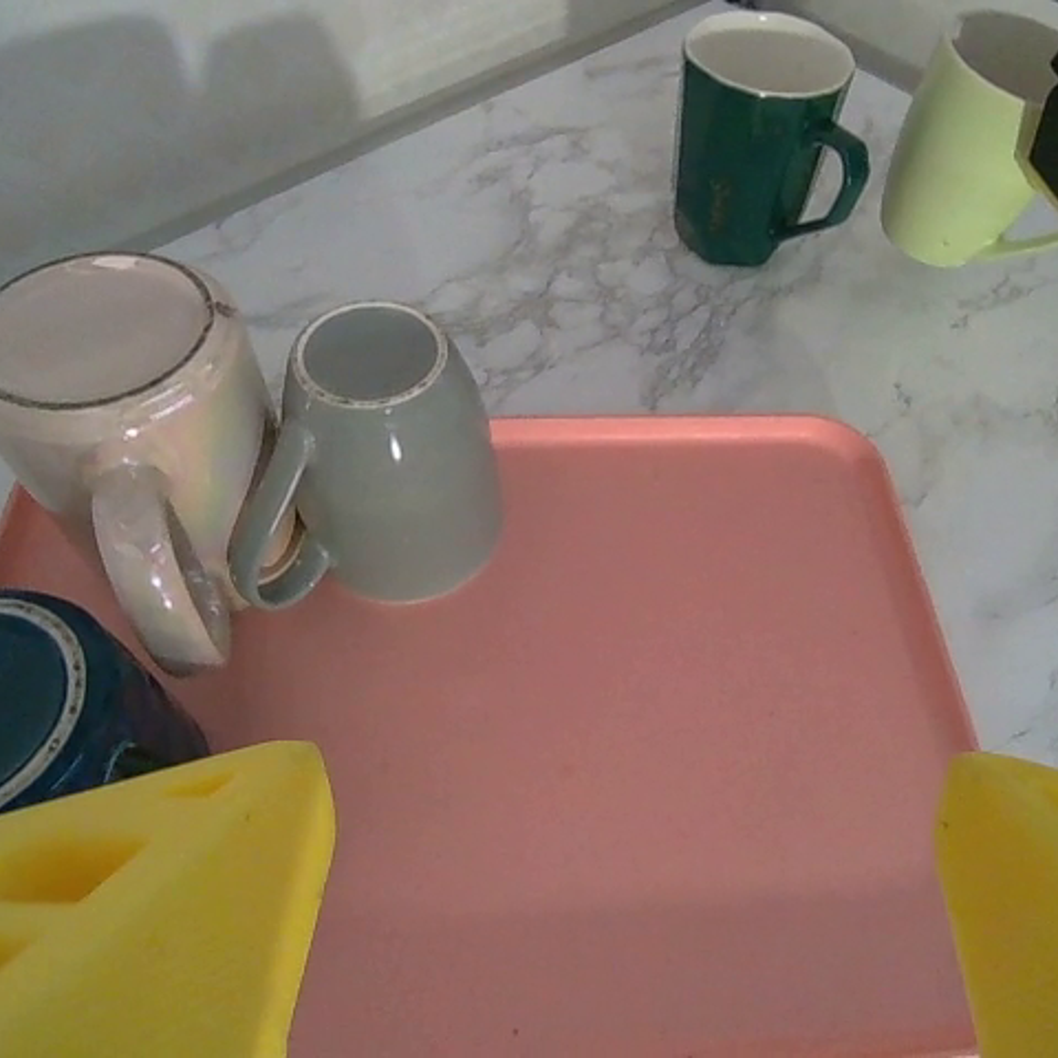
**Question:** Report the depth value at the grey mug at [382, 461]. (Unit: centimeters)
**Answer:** 29.2

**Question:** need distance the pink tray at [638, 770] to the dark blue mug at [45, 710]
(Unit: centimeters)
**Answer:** 19.0

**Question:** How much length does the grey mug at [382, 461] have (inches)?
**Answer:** 4.6

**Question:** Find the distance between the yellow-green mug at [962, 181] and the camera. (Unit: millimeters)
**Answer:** 414

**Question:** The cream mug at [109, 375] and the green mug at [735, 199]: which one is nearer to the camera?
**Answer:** cream mug

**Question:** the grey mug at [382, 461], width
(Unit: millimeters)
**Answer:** 76

